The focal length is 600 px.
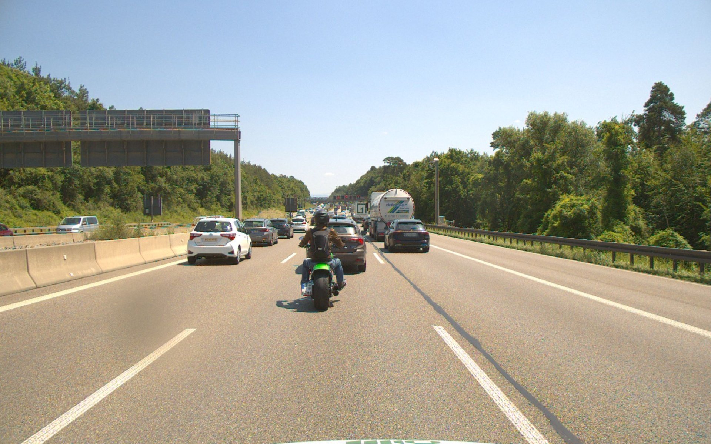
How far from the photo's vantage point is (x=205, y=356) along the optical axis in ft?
21.7

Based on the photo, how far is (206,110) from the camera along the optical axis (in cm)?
4489

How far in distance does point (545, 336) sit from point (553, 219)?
4373 centimetres

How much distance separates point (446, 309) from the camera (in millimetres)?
10278

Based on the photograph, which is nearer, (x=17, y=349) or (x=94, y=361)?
(x=94, y=361)

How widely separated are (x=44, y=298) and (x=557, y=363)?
31.6ft

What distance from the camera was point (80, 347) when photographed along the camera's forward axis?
722cm

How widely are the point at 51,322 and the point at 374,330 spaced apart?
474 centimetres

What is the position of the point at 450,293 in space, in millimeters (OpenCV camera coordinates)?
(1853, 1502, 12508)

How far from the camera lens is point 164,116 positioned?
44.6 meters

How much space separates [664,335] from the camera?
809 centimetres

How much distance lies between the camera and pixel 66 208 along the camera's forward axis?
70.2 meters

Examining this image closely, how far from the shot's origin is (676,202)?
1900 inches

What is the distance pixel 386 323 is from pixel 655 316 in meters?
4.44

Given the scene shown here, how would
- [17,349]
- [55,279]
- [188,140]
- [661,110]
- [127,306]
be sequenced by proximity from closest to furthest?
[17,349], [127,306], [55,279], [188,140], [661,110]

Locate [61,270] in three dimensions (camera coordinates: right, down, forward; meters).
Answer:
(-7.00, 1.17, 13.96)

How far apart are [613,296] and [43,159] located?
43320 millimetres

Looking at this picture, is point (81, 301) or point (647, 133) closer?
point (81, 301)

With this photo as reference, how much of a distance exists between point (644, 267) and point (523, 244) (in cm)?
1409

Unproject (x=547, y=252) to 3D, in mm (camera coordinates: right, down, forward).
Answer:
(8431, 1473, 27146)

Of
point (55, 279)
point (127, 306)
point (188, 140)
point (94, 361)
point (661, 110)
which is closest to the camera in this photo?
point (94, 361)

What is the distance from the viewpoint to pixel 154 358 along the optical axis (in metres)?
6.58

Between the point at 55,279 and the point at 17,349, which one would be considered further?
the point at 55,279
